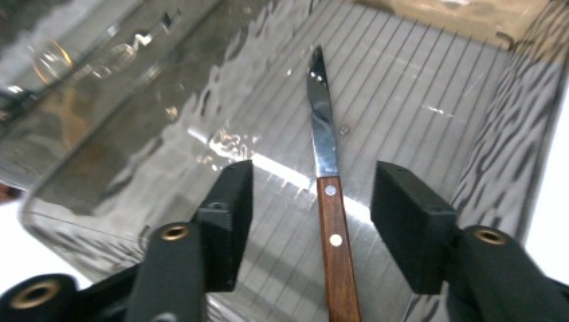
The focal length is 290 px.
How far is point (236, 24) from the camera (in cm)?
17.4
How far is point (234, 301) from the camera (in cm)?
15.9
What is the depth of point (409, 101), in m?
0.199
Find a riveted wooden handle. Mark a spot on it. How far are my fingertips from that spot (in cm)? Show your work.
Where the fingertips would meet: at (307, 178), depth ≈ 11.2 cm
Riveted wooden handle: at (342, 305), depth ≈ 14.3 cm
Ahead = object depth - fingertip depth = 14.3 - 11.2 = 3.1 cm
Right of the fingertips ≈ 2.0 cm
Down from the fingertips ≈ 6.4 cm
Straight-line distance = sqrt(ahead^2 + right^2 + down^2) = sqrt(3.1^2 + 2.0^2 + 6.4^2) = 7.4 cm
